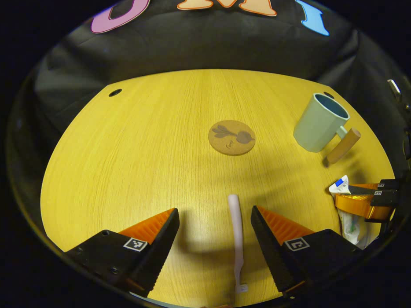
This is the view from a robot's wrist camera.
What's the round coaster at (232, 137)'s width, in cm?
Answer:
8.0 cm
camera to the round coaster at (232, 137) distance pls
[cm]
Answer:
23.1 cm
